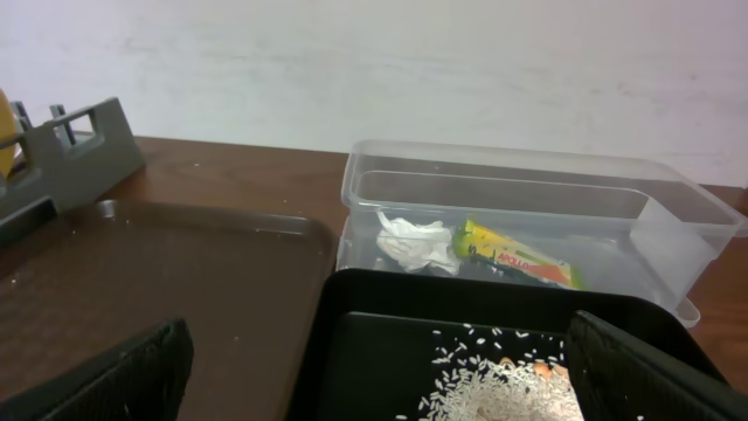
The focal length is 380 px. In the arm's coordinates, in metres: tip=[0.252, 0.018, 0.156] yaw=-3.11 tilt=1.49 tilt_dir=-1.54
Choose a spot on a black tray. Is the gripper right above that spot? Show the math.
Black tray: pixel (367, 374)
Spot straight below the gripper: below the image
Offset right in the image ≈ 0.003 m
Offset up in the image ≈ 0.115 m
Image right, in the arm's axes = (cos(yaw), sin(yaw)) = (cos(-3.11), sin(-3.11)) = (-1.000, -0.032)
Image up, in the arm's axes = (-sin(yaw), cos(yaw)) = (0.032, -1.000)
Move = offset right · image right + offset up · image up = 0.003 · (-1.000, -0.032) + 0.115 · (0.032, -1.000) = (0.001, -0.115) m
New position = tip + move = (0.252, 0.018) + (0.001, -0.115) = (0.253, -0.097) m
Distance to move = √(0.001² + (-0.115)²) = 0.115 m
Lined up (within 0.02 m)? 0.115 ≥ 0.02, so no
